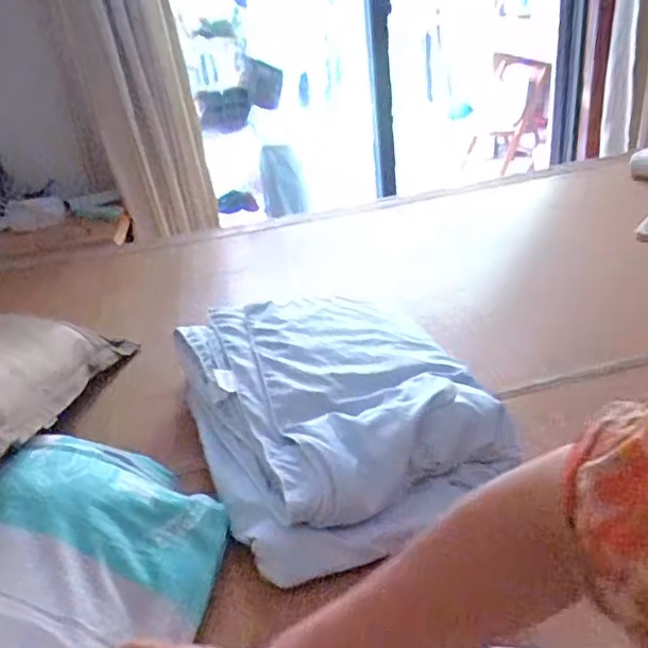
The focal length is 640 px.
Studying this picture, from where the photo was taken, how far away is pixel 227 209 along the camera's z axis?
2.35 meters

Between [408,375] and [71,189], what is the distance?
1372 mm

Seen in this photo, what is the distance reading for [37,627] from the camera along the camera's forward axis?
0.54 m

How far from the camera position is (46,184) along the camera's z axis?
1.79 meters

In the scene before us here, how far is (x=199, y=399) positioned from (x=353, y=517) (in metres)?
0.32

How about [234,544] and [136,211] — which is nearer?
[234,544]

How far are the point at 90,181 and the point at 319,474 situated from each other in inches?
54.91

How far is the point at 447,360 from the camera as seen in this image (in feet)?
2.79

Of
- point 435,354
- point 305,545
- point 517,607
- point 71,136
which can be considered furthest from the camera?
point 71,136

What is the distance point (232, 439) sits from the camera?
0.81 m

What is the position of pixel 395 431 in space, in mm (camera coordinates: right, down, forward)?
(79, 119, 709)

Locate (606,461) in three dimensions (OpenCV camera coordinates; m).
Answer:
(0.127, 0.062, 0.289)

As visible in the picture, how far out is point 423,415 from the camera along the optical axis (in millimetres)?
722

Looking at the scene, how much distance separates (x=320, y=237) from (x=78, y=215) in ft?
2.31

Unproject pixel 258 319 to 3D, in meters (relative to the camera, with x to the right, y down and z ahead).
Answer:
(-0.099, -0.007, 0.974)

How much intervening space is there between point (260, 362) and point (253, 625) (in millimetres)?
331

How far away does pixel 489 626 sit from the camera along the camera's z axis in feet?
1.25

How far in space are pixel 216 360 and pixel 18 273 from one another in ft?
3.07

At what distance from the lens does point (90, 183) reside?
179.4 cm

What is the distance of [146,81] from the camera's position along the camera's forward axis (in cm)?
174.4

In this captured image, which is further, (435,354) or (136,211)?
(136,211)

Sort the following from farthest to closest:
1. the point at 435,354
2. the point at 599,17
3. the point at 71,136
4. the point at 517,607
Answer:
the point at 71,136, the point at 599,17, the point at 435,354, the point at 517,607

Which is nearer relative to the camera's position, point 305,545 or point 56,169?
point 305,545
